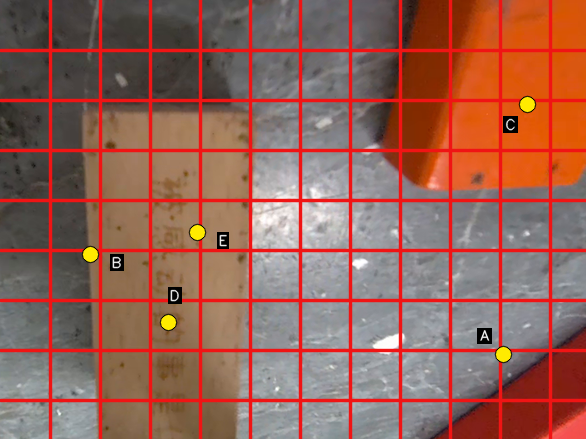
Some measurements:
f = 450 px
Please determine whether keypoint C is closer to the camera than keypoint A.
Yes
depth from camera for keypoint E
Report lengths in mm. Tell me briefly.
Maybe 67 mm.
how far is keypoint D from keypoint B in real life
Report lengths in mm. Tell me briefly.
Just about 16 mm.
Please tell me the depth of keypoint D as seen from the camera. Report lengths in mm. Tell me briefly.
Looks like 69 mm.
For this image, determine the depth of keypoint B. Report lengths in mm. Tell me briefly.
The camera is 63 mm from keypoint B.
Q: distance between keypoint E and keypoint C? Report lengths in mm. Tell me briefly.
Roughly 52 mm.
